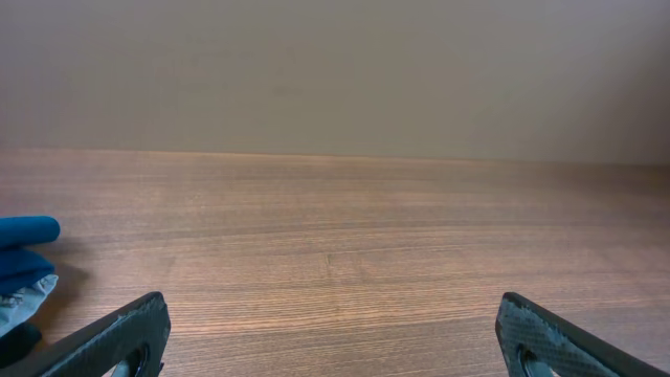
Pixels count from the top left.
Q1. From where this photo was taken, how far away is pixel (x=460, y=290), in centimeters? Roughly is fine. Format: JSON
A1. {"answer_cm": 36}

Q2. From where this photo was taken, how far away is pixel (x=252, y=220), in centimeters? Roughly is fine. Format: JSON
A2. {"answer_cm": 43}

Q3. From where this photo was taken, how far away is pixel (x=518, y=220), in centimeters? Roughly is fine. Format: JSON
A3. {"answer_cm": 50}

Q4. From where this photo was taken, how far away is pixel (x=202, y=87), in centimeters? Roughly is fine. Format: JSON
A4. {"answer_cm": 53}

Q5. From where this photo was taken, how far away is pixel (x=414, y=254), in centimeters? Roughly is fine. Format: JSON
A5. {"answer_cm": 40}

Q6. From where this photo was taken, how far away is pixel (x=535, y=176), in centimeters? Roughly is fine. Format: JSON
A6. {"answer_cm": 65}

